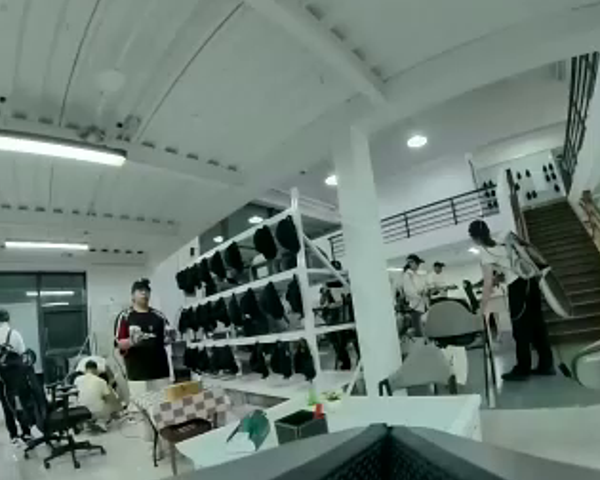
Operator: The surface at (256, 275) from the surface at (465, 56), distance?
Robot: The surface at (465, 56) lies at a distance from the surface at (256, 275) of about 2.27 meters.
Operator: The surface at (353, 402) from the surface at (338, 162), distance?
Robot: The surface at (338, 162) lies at a distance from the surface at (353, 402) of about 1.89 meters.
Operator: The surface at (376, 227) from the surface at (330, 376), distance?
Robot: The surface at (330, 376) lies at a distance from the surface at (376, 227) of about 1.23 meters.
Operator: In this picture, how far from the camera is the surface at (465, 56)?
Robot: The surface at (465, 56) appears at a camera distance of 1.69 meters.
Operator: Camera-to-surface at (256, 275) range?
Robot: The surface at (256, 275) is at a depth of 2.38 meters.
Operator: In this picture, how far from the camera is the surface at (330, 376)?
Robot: From the look of it, the surface at (330, 376) is 2.10 meters from the camera.
